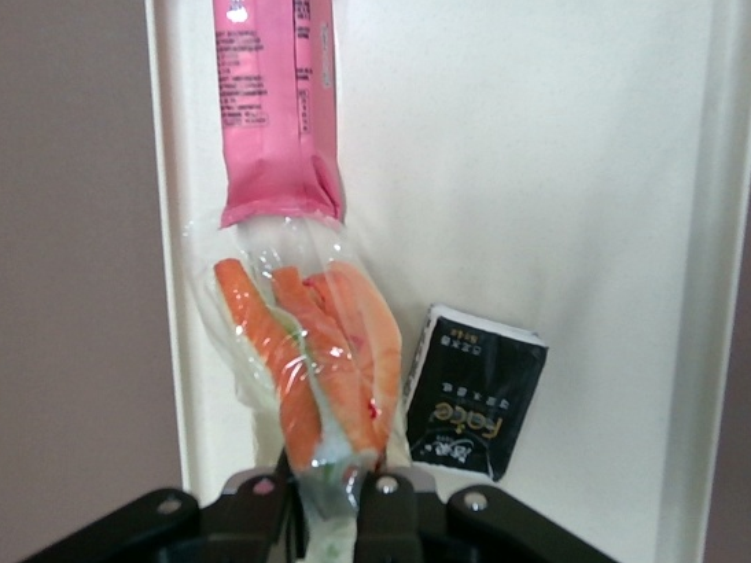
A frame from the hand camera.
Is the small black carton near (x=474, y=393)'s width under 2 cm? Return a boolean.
false
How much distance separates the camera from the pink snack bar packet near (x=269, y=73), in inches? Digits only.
7.9
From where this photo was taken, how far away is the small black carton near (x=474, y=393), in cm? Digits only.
23.0
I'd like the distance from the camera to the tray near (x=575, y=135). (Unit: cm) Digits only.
24.2
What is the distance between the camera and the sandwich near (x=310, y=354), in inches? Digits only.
5.1
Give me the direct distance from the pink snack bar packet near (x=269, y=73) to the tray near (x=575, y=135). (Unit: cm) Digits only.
13.9
